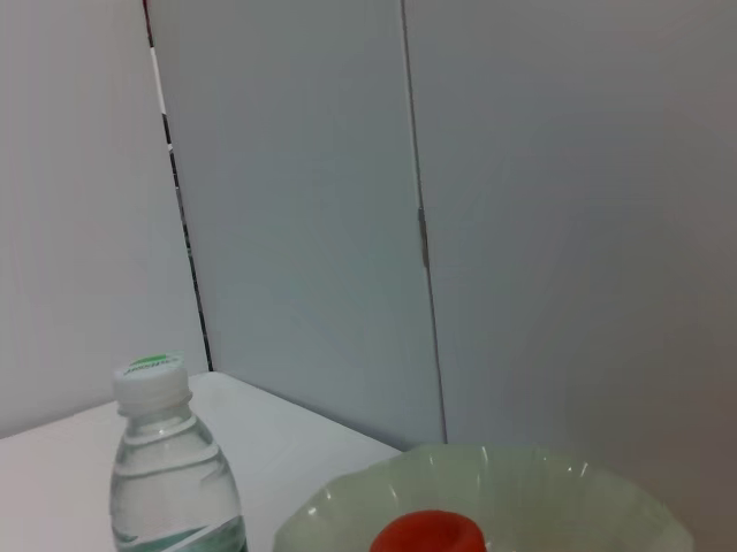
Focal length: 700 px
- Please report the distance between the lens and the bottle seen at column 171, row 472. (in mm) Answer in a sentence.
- The camera is separated from the bottle seen at column 171, row 472 by 318 mm.
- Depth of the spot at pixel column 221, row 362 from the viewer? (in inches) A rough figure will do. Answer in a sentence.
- The estimated depth of the spot at pixel column 221, row 362 from the camera is 33 in.
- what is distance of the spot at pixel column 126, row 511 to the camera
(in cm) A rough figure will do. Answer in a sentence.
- In camera coordinates, the spot at pixel column 126, row 511 has a depth of 32 cm.
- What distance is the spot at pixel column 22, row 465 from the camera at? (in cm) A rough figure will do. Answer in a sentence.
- The spot at pixel column 22, row 465 has a depth from the camera of 66 cm.
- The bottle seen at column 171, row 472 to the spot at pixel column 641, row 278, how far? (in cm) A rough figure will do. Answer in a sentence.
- The distance from the bottle seen at column 171, row 472 to the spot at pixel column 641, row 278 is 27 cm.
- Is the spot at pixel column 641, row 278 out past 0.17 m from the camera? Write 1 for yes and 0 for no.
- 1
